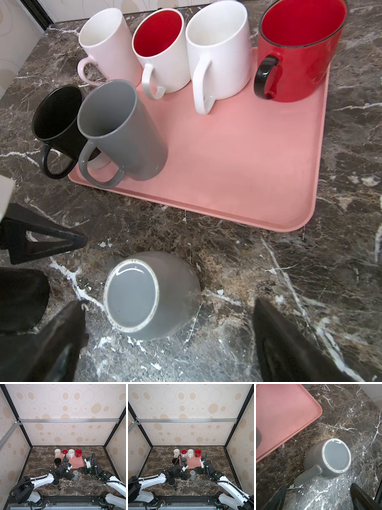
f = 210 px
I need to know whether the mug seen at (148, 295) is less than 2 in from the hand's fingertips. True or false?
false
